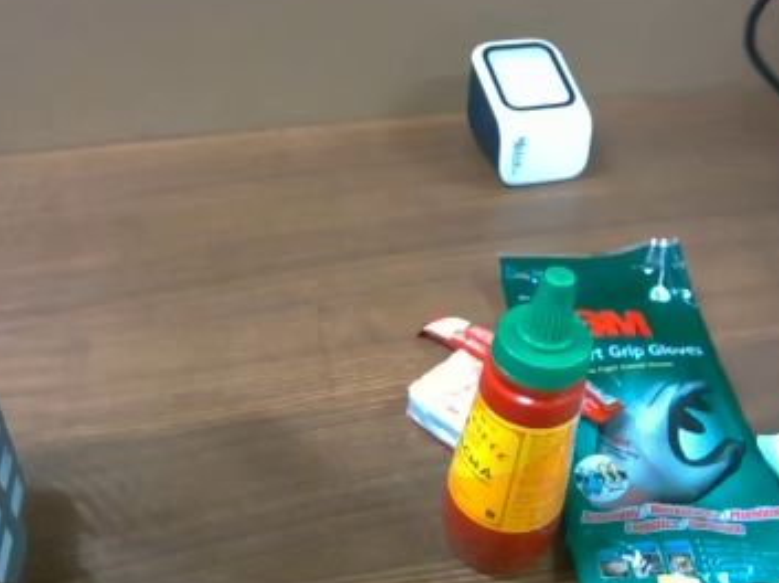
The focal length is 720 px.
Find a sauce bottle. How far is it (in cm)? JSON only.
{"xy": [508, 475], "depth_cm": 32.6}
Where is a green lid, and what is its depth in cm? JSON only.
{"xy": [543, 345], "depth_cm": 28.7}
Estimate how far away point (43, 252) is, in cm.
57.6
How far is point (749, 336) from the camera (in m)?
0.52
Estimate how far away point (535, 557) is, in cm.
37.5
